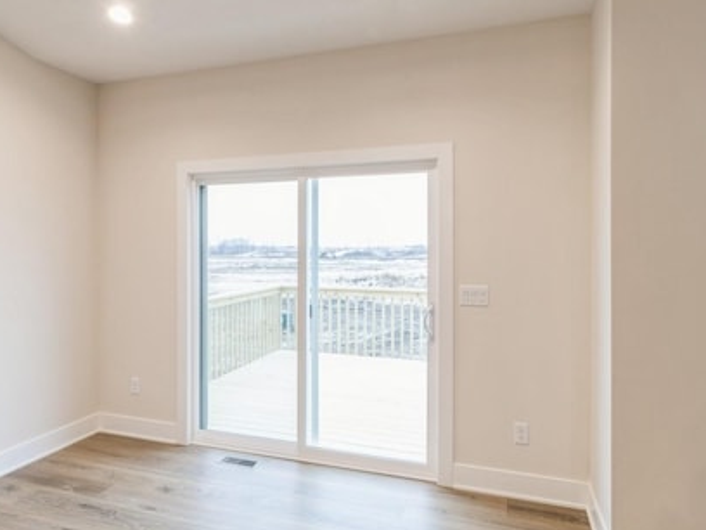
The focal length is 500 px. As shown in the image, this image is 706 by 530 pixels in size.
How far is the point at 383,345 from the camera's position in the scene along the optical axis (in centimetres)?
340

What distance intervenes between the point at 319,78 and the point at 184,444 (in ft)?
9.04

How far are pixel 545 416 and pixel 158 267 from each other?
279 cm

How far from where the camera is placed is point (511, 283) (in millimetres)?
3031

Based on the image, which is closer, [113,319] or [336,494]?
[336,494]

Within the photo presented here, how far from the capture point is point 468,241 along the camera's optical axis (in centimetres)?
309

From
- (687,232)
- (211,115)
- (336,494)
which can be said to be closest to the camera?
(687,232)

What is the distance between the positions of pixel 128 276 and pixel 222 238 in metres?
0.82

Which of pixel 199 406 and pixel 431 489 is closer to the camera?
pixel 431 489

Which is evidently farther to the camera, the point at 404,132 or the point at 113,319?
the point at 113,319

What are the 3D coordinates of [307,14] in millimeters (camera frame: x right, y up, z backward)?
(-270, 1414, -2863)

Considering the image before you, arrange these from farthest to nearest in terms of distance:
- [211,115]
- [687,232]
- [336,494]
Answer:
[211,115] → [336,494] → [687,232]

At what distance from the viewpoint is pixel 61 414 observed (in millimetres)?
3521

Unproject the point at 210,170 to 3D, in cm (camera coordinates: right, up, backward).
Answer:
(-103, 67, -354)

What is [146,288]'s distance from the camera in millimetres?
3728

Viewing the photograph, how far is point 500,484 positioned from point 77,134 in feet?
12.4

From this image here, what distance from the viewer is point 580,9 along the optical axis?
286cm

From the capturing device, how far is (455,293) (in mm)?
3114

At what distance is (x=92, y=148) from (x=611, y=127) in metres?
3.51

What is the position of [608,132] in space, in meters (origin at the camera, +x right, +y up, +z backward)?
(1.15, 0.60, -2.43)

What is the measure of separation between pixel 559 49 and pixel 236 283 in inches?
100

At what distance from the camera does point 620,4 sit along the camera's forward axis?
2.36 meters

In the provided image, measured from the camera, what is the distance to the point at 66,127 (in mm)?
3562
